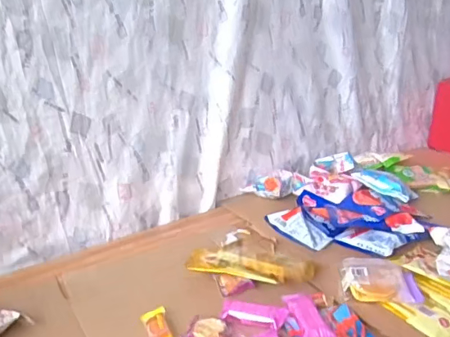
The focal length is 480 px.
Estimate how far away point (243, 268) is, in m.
0.724
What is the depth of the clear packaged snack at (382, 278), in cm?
70.9
